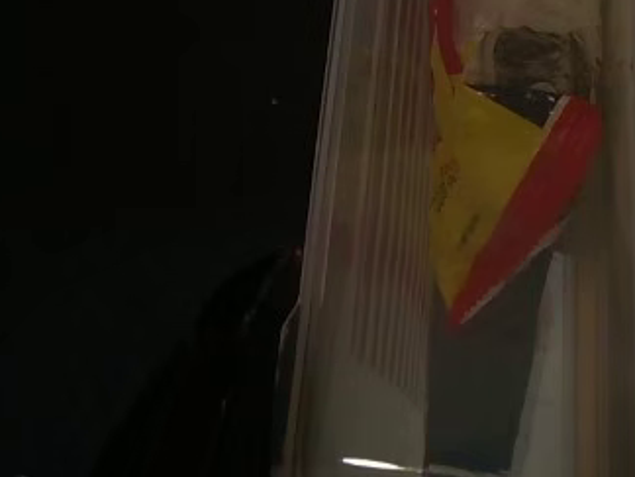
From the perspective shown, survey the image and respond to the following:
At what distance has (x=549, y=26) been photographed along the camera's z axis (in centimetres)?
12.1

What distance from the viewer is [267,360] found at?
10.2cm

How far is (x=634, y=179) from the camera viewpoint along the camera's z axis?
0.324 ft

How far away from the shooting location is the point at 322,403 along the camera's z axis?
11.3 centimetres

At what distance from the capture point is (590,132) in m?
0.114

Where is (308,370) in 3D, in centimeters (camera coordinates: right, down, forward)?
(-0.1, 1.8, 11.2)

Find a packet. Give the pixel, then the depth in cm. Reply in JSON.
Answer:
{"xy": [498, 199], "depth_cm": 11.4}

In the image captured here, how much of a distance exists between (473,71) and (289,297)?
0.148 ft

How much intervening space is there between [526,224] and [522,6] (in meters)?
0.036

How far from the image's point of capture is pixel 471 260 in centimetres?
11.7

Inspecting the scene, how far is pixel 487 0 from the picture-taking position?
0.403 feet

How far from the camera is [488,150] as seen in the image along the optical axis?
0.116 meters

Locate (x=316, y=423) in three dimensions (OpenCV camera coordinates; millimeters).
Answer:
(0, 25, 112)
